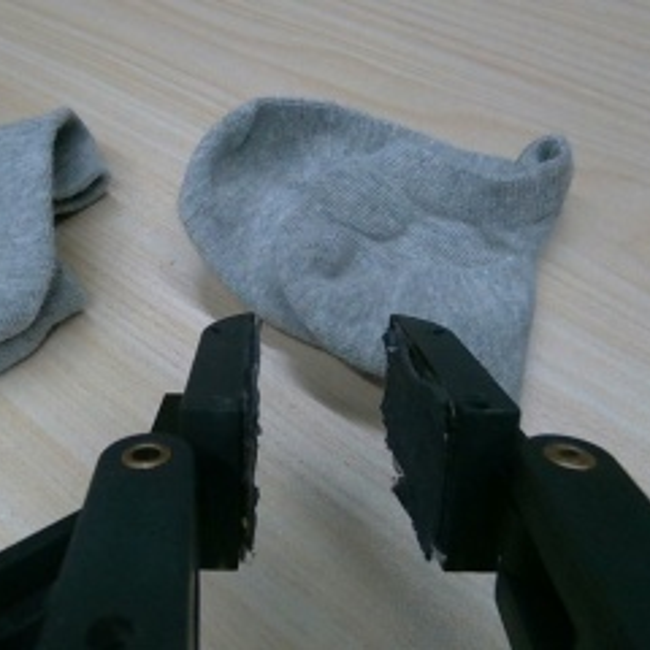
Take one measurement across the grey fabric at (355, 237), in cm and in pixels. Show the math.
Actual span: about 9.2 cm
Edge pixels: (181, 210), (534, 266)
Apparent span = sqrt((534 - 181)^2 + (266 - 210)^2) = 357 px
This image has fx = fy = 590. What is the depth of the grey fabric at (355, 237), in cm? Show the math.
Distance from the camera = focal length * actual span / apparent span = 590 * 9.2 / 357 = 15.2 cm
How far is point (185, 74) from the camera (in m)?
0.210
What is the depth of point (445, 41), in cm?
21.3
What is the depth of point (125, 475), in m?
0.066
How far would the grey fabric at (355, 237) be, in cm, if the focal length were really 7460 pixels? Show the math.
Distance from the camera = focal length * actual span / apparent span = 7460 * 9.2 / 357 = 192.2 cm
